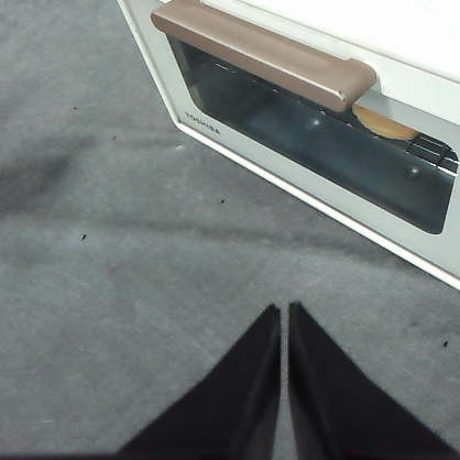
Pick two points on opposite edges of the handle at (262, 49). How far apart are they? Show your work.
Real span ≈ 2.4 cm
Endpoints: (252, 73), (270, 31)
Apparent span = √((270 − 252)² + (73 − 31)²) = 46 px
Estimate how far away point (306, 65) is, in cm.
23.8
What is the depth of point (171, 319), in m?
0.384
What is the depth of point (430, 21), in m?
0.224
